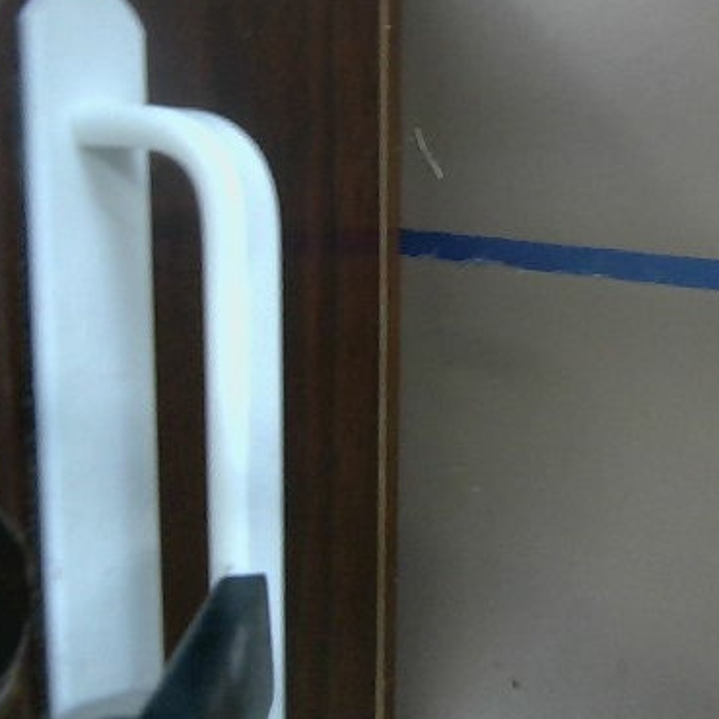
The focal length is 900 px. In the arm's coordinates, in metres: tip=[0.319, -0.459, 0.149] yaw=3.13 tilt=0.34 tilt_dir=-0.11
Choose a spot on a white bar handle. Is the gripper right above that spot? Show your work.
White bar handle: pixel (90, 127)
Spot straight below the gripper: (659, 404)
Error right in the picture: about -0.073 m
Error up in the picture: about 0.083 m
Picture right, in the arm's axes = (cos(yaw), sin(yaw)) = (cos(3.13), sin(3.13)) = (-1.000, 0.012)
Picture up, in the arm's axes = (-sin(yaw), cos(yaw)) = (-0.012, -1.000)
Move = error right * picture right + error up * picture up = -0.073 * (-1.000, 0.012) + 0.083 * (-0.012, -1.000) = (0.072, -0.084) m
New position = tip + move = (0.319, -0.459) + (0.072, -0.084) = (0.391, -0.543) m
Distance to move = sqrt(0.072^2 + (-0.084)^2) = 0.111 m
Lined up (within 0.02 m)? 0.111 >= 0.02, so no
